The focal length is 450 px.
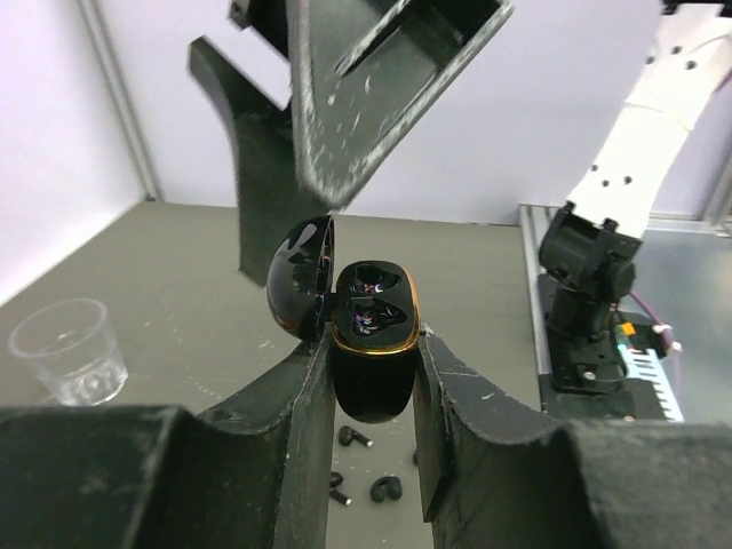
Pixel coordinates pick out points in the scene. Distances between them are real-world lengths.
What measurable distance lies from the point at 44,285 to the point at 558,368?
706 millimetres

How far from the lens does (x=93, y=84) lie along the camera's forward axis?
0.756 meters

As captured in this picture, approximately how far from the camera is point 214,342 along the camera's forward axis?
0.536 meters

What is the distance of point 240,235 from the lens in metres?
0.192

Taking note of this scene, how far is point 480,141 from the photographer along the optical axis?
0.731 m

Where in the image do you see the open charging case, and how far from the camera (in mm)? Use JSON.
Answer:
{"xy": [372, 383], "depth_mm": 114}

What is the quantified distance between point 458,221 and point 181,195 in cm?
56.0

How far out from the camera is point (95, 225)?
2.552ft

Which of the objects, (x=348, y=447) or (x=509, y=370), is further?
(x=509, y=370)

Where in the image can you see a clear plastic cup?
(69,349)

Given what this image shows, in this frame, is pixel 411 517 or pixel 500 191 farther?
pixel 500 191

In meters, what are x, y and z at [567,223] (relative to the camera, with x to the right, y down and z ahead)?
(0.197, -0.052, 0.448)

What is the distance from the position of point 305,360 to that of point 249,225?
103mm

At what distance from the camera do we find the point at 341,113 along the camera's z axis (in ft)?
0.374

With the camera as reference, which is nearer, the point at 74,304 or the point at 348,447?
the point at 348,447

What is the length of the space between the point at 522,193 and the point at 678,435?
79.2cm

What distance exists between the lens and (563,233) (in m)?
0.449

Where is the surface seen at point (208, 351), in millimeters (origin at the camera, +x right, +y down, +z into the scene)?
(-192, 90, 523)

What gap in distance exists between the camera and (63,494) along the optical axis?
0.030 metres
